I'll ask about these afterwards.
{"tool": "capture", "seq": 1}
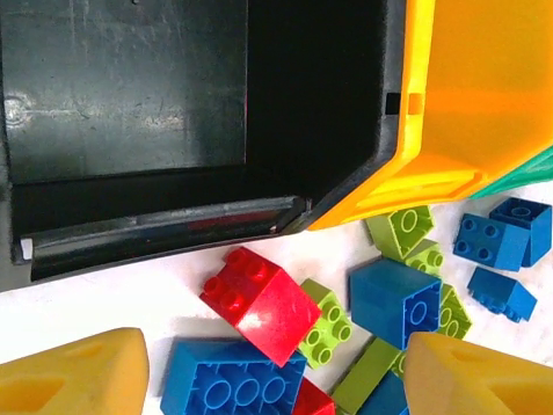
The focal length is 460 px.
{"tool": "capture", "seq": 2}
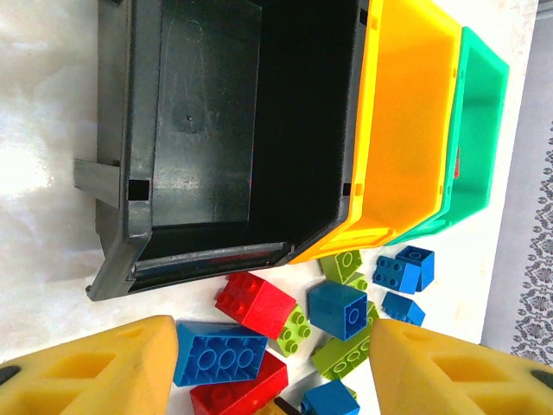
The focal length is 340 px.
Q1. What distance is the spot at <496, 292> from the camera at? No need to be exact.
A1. Approximately 0.74 metres.

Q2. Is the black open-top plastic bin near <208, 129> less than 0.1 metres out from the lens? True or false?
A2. false

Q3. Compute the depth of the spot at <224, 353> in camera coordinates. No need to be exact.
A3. Approximately 0.23 metres.

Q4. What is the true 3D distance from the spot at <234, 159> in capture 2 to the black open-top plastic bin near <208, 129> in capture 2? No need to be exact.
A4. It's about 0.03 metres.

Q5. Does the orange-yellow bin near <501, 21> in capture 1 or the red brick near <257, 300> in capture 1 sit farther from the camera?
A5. I'd go with the orange-yellow bin.

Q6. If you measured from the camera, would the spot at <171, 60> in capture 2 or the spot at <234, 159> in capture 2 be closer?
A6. It looks like the spot at <171, 60> in capture 2 is nearer.

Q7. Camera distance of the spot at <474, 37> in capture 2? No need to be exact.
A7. It's roughly 0.26 metres from the lens.

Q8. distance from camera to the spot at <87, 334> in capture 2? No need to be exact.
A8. That's 0.18 metres.

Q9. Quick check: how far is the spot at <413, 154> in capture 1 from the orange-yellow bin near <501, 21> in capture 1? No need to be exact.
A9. About 0.12 metres, straight-line.

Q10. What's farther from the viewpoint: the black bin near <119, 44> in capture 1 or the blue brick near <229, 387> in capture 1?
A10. I'd go with the blue brick.

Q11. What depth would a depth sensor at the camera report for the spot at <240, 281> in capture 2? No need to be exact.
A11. Close to 0.23 metres.

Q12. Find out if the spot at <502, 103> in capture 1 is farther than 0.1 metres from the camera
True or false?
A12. true

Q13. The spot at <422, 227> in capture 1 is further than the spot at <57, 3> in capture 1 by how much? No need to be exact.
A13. The spot at <422, 227> in capture 1 is farther by 0.12 metres.

